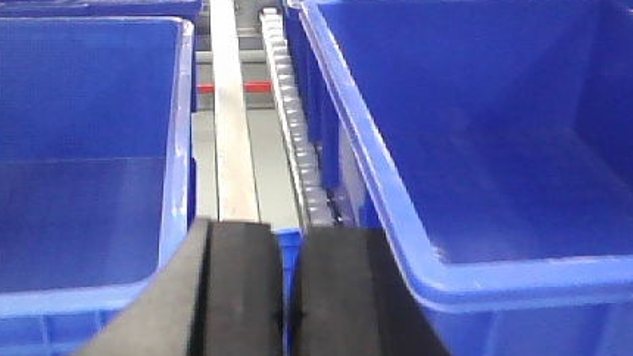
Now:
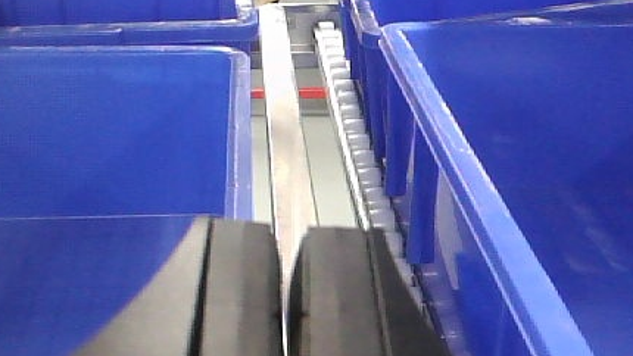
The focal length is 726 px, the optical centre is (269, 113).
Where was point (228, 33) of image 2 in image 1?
[177, 7]
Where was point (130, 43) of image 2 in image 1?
[95, 14]
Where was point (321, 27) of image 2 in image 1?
[265, 12]
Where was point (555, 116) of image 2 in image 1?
[445, 74]
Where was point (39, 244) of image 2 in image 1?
[22, 181]
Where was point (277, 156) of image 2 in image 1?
[221, 114]
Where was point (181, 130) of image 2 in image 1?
[139, 86]
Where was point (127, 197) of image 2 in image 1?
[95, 143]
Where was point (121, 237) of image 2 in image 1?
[91, 175]
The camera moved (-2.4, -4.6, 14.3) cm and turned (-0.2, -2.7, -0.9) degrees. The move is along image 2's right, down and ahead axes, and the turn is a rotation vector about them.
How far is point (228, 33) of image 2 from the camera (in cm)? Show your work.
Match in image 1: (177, 7)
Lens distortion: small
Corrected for the turn = (177, 7) rotated by (0.2, 2.7, 0.9) degrees = (213, 4)
Parallax in y = 4 - 33 = -29 px
Pixels from centre = 4 - 113 = -109 px
Depth = (focal length * move down - pixels from centre * move ahead) / parallax = (726 * (-4.6) - (-109) * 14.3) / (-29) = (-3339.6 - (-1558.7)) / (-29) = -1780.9 / (-29) = 61.4 cm
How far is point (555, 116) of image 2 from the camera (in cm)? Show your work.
Match in image 1: (445, 74)
Lens distortion: small
Corrected for the turn = (445, 74) rotated by (0.2, 2.7, 0.9) degrees = (482, 74)
Parallax in x = 482 - 555 = -73 px
Pixels from centre = 482 - 269 = 213 px
Depth = (focal length * move right - pixels from centre * move ahead) / parallax = (726 * (-2.4) - 213 * 14.3) / (-73) = (-1742.4 - 3045.9) / (-73) = -4788.3 / (-73) = 65.6 cm
